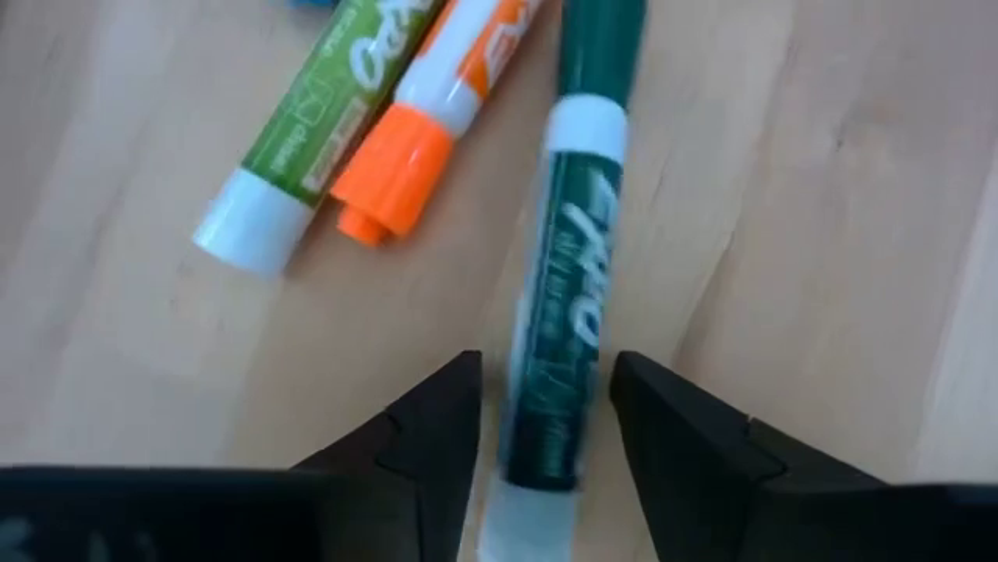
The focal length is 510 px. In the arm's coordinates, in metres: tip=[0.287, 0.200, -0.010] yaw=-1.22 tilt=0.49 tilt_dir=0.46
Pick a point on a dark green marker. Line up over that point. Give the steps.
Dark green marker: at (569, 297)
Going straight down, the gripper lands at: (550, 374)
Offset right in the image ≈ 0.003 m
Offset up in the image ≈ 0.014 m
Image right, in the arm's axes = (cos(yaw), sin(yaw)) = (cos(-1.22), sin(-1.22)) = (0.344, -0.939)
Image up, in the arm's axes = (-sin(yaw), cos(yaw)) = (0.939, 0.344)
Move = offset right * image right + offset up * image up = 0.003 * (0.344, -0.939) + 0.014 * (0.939, 0.344) = (0.014, 0.002) m
Goal = tip + move = (0.287, 0.200) + (0.014, 0.002) = (0.301, 0.202) m
Distance to move = sqrt(0.014^2 + 0.002^2) = 0.014 m
Lined up already (within 0.02 m)? 0.014 < 0.02, so yes
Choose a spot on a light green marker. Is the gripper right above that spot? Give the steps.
Light green marker: at (312, 133)
Going straight down, the gripper lands at: (550, 374)
Offset right in the image ≈ -0.048 m
Offset up in the image ≈ 0.049 m
Image right, in the arm's axes = (cos(yaw), sin(yaw)) = (cos(-1.22), sin(-1.22)) = (0.344, -0.939)
Image up, in the arm's axes = (-sin(yaw), cos(yaw)) = (0.939, 0.344)
Move = offset right * image right + offset up * image up = -0.048 * (0.344, -0.939) + 0.049 * (0.939, 0.344) = (0.029, 0.062) m
Goal = tip + move = (0.287, 0.200) + (0.029, 0.062) = (0.316, 0.262) m
Distance to move = sqrt(0.029^2 + 0.062^2) = 0.068 m
Lined up (within 0.02 m)? 0.068 >= 0.02, so no
